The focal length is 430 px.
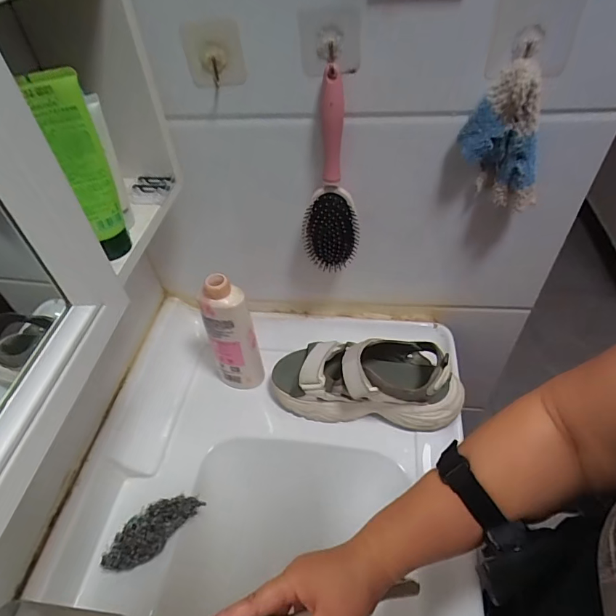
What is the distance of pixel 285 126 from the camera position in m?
0.478

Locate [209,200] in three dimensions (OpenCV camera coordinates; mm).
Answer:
(-137, -149, 597)

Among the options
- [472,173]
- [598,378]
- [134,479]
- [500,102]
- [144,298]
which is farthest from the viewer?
[144,298]

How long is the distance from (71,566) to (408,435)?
42.9 cm

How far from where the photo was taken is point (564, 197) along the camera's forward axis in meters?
0.519

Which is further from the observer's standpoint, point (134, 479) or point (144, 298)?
point (144, 298)

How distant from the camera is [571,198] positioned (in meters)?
0.520

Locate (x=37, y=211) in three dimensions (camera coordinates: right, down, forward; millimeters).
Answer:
(-163, -58, 257)

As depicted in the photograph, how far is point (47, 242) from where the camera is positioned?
0.270 meters

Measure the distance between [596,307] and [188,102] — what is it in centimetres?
180.5

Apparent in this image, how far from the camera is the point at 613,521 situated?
0.257 metres

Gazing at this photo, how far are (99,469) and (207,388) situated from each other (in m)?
0.174

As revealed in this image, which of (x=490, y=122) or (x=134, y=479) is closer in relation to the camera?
(x=490, y=122)

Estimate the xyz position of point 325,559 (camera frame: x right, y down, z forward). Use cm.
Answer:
(1.5, 21.6, 36.8)

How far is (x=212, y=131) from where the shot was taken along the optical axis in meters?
0.497

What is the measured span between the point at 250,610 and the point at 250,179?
465mm

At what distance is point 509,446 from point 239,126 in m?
0.424

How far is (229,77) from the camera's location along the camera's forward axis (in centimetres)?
43.6

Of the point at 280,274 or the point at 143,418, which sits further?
the point at 280,274

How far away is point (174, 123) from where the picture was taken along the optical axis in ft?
1.626

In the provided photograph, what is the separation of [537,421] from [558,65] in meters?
0.335

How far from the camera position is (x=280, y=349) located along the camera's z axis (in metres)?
0.691

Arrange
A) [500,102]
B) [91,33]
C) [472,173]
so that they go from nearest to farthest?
[91,33], [500,102], [472,173]
